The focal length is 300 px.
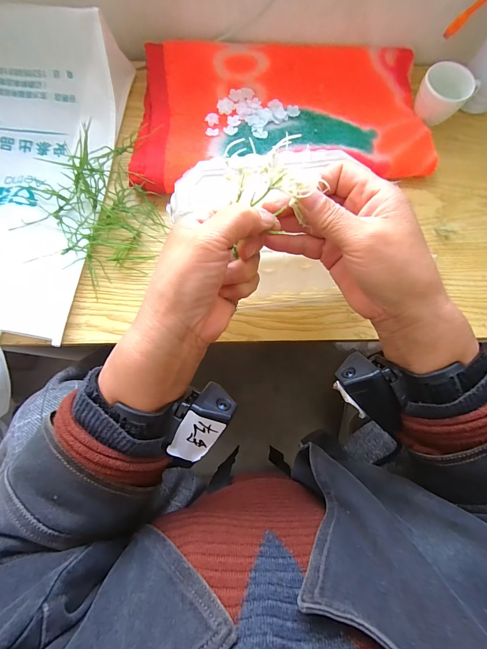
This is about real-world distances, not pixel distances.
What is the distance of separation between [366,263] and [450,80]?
0.357 m

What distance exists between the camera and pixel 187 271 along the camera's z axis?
0.584ft

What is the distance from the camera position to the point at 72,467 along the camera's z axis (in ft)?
0.661

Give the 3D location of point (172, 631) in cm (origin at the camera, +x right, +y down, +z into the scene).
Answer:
(-3.7, 16.1, 15.8)

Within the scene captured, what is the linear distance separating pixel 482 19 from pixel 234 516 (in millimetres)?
620

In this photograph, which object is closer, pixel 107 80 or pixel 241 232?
pixel 241 232

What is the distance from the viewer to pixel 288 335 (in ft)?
1.159

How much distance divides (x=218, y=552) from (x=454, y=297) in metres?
0.375

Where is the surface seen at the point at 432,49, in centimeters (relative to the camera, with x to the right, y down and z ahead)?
(25.8, -37.6, 41.2)

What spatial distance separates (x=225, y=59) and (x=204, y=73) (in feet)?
0.107

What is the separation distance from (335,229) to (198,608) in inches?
9.42

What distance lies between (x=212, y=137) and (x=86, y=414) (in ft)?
1.154

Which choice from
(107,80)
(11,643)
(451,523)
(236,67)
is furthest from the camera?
(236,67)

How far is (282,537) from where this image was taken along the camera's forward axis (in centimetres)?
22.9

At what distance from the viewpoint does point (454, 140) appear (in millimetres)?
420

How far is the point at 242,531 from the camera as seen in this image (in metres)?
0.230

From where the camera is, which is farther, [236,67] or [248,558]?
[236,67]

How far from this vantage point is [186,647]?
0.153 metres

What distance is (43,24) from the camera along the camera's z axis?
1.168ft

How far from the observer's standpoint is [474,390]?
20.6cm

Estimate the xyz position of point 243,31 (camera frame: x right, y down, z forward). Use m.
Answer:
(0.000, -0.387, 0.399)

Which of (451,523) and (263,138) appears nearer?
(451,523)

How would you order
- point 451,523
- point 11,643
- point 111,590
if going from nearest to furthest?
point 11,643 → point 111,590 → point 451,523
